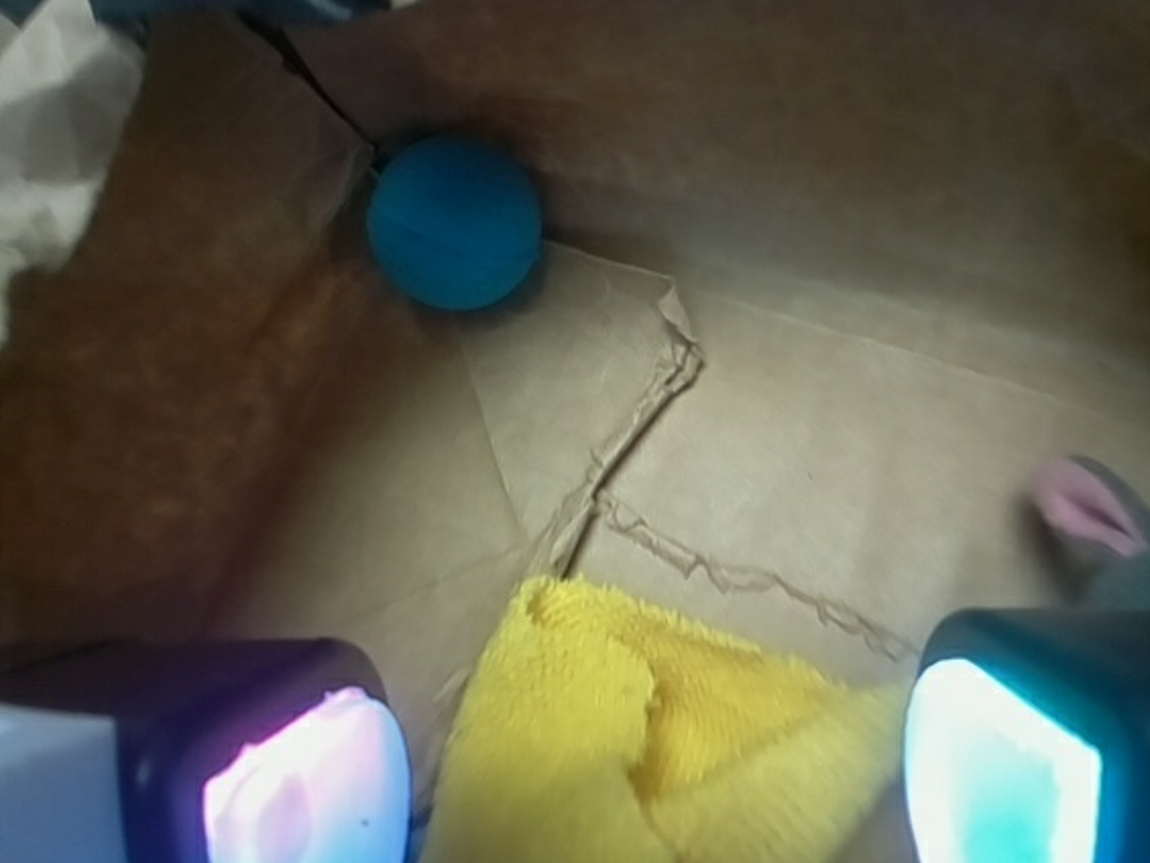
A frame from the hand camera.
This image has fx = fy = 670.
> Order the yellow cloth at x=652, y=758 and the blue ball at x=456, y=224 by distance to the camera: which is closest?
The yellow cloth is in front.
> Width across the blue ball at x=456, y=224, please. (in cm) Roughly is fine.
I'd say 4 centimeters.
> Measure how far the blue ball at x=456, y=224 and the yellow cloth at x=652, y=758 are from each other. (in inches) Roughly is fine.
I get 5 inches.
